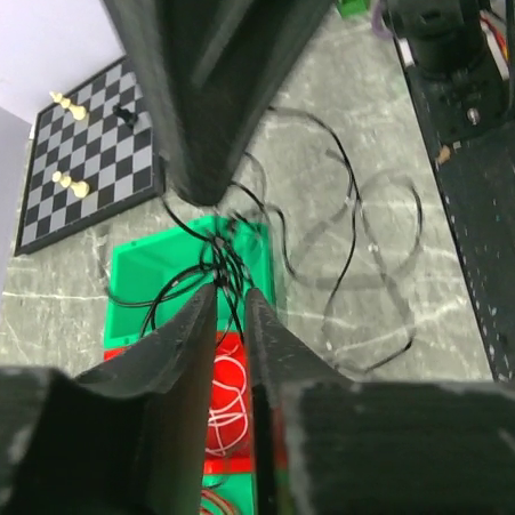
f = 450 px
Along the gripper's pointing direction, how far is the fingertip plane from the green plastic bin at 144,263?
~24.6 centimetres
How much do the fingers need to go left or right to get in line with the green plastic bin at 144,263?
left: 12.4 centimetres
